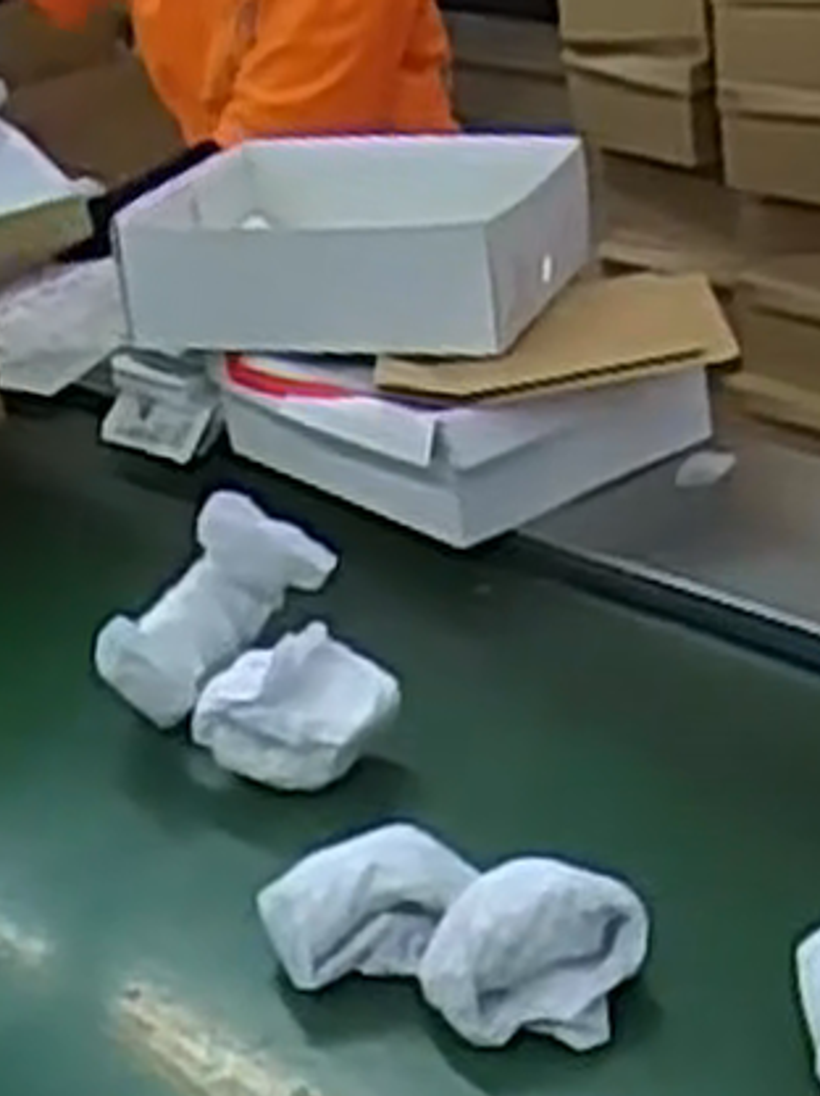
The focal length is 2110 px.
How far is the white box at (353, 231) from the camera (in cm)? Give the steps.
Edges: (113, 246), (596, 246)
True size ≈ 40.0 cm
Size in pixels = 596 - 113 = 483 px
Distance = focal length · true size / size in pixels = 2110 · 40.0 / 483 = 174.7 cm
